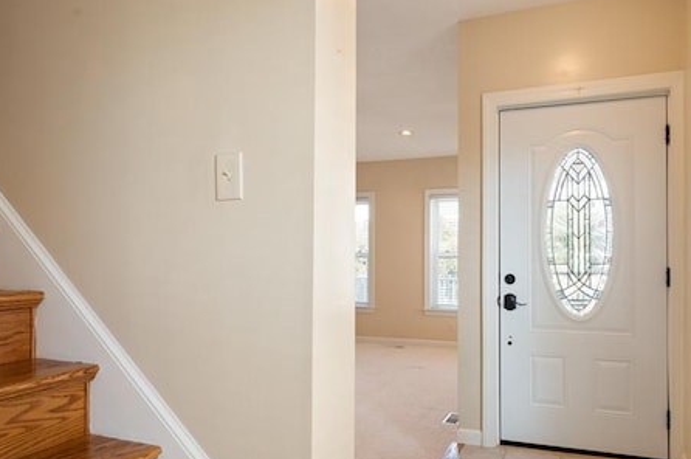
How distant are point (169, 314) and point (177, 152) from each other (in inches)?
17.9

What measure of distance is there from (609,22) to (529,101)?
58 centimetres

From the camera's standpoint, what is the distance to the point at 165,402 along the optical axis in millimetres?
1412

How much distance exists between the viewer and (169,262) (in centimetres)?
143

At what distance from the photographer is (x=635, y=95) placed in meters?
2.61

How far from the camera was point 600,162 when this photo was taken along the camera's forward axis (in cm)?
270

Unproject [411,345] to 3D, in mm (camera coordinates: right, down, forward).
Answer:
(902, 1573, 6537)

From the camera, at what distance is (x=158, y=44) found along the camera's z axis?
1.48 m

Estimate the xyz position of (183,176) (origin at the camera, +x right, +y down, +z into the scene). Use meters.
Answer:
(-0.45, -0.15, 1.42)

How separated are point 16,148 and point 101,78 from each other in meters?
0.40

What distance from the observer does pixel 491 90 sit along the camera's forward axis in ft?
9.62

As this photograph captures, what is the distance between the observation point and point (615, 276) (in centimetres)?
263

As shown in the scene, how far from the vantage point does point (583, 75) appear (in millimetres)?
2718

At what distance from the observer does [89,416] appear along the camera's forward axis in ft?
4.84

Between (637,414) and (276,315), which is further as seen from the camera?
(637,414)

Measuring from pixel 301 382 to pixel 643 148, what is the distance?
93.1 inches

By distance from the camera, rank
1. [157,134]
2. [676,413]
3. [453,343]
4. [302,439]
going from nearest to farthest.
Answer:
[302,439] < [157,134] < [676,413] < [453,343]

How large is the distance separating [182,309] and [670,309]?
8.04 feet

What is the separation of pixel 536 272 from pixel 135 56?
90.5 inches

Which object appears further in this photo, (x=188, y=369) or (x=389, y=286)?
(x=389, y=286)

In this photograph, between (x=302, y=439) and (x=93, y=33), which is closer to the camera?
(x=302, y=439)

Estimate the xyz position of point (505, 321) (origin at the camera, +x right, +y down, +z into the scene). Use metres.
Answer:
(0.96, 0.55, 2.85)

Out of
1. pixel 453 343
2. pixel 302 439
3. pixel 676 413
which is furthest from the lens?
pixel 453 343
